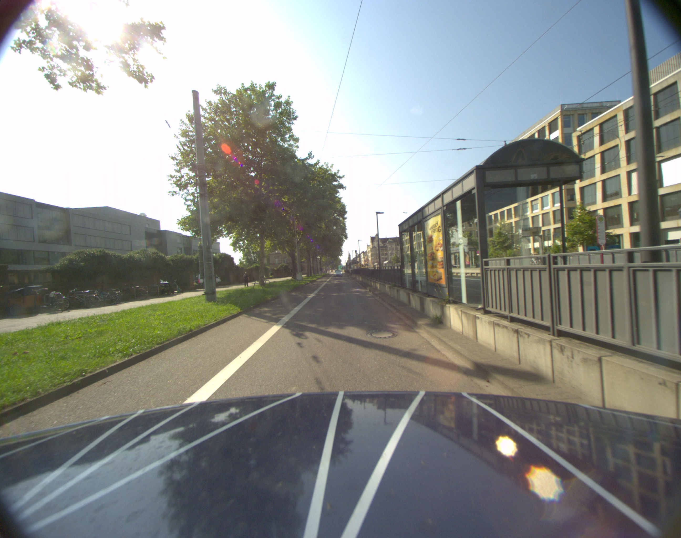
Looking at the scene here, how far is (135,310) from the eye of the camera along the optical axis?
10.8 meters

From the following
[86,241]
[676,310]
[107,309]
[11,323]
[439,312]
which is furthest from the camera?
[86,241]

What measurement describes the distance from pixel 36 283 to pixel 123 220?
57.5 m

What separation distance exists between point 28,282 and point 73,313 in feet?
11.2

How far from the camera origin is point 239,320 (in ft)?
27.2

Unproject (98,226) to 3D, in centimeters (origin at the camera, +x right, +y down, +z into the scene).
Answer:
(-5111, -951, 5016)

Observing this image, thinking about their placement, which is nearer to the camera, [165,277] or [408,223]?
[408,223]

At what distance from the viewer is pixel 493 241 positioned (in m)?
42.6

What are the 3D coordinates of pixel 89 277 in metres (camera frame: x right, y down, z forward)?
(-15.82, 0.37, 14.99)

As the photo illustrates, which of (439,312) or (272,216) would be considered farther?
(272,216)

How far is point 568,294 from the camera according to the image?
253 centimetres

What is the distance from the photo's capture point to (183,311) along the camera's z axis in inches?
384

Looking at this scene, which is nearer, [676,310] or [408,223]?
[676,310]

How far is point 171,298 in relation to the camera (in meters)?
17.4

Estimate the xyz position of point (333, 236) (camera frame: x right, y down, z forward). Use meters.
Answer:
(-1.73, -7.10, 48.76)

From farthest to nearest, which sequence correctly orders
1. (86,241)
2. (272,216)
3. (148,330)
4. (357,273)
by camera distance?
1. (86,241)
2. (357,273)
3. (272,216)
4. (148,330)

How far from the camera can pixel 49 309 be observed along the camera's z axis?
11533 millimetres

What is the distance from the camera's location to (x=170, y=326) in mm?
7027

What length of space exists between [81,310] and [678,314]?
19.5m

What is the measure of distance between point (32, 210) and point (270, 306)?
2226 inches

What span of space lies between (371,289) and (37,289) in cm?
1731

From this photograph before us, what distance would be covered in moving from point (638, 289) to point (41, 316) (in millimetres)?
18840

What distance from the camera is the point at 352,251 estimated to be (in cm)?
4578
